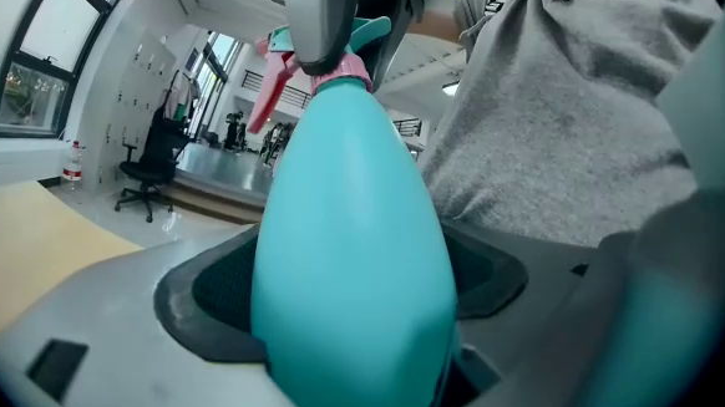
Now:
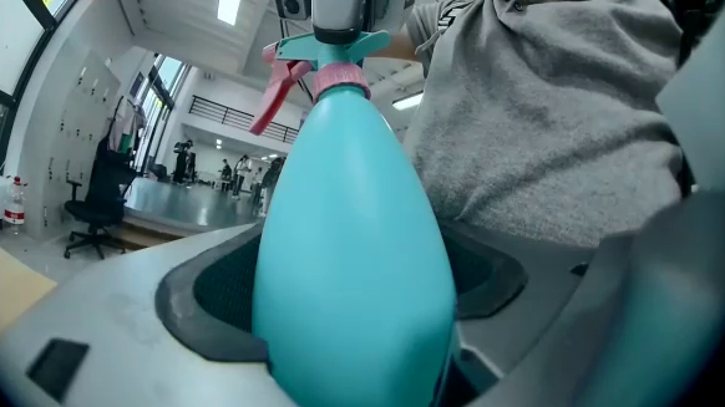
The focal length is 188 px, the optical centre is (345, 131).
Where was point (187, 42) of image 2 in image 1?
[239, 20]
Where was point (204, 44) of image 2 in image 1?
[256, 21]
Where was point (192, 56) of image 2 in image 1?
[244, 33]
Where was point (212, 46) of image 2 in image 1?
[263, 24]
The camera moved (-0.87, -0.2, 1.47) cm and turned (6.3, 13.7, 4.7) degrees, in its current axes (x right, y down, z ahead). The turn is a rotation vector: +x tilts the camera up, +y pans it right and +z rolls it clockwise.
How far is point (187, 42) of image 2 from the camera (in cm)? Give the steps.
Match in image 1: (239, 20)
Lens distortion: too large to triangulate
Depth by eye: about 225.2 cm
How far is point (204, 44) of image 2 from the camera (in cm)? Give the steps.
Match in image 1: (256, 21)
Lens distortion: too large to triangulate
Depth by eye: about 230.1 cm
